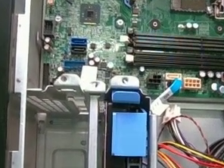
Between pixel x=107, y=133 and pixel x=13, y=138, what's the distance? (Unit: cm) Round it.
It's about 5 cm.
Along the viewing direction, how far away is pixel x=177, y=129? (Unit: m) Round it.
0.31 m, roughly.
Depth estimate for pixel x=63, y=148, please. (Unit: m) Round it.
0.32 m or so.
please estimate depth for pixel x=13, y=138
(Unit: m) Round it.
Roughly 0.16 m.
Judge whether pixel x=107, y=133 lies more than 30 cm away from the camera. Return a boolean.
false
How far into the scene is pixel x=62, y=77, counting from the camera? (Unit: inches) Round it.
Approximately 7 in.
